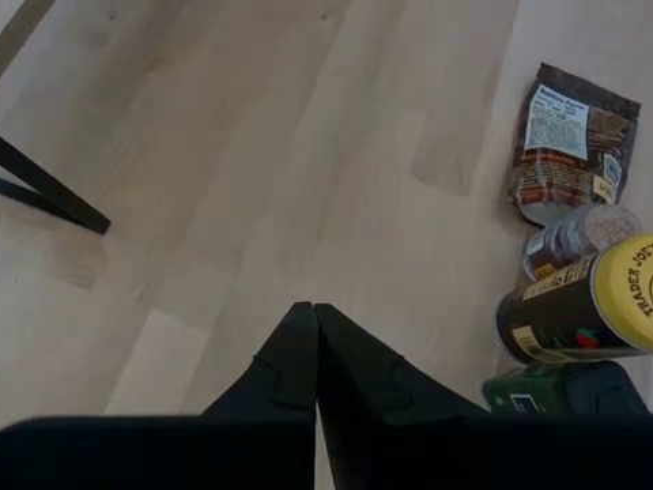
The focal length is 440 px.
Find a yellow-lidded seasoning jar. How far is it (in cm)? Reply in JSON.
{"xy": [619, 306], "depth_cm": 17.2}
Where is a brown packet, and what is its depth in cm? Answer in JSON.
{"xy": [577, 120], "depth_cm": 30.6}
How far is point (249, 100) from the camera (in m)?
0.333
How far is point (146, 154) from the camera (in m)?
0.322
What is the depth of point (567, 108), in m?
0.310
